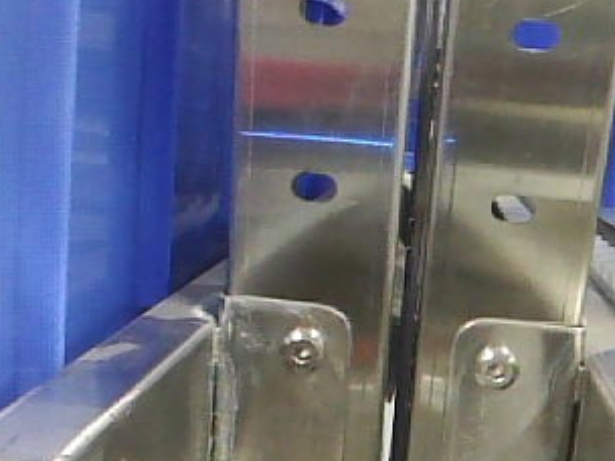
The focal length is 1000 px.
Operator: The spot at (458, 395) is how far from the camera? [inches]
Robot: 11.5
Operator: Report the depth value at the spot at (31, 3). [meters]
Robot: 0.236
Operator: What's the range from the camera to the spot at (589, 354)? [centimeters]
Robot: 30.9
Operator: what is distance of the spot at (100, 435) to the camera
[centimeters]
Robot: 18.3
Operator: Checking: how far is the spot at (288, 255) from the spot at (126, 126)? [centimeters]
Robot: 7.3
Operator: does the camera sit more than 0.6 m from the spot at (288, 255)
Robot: no
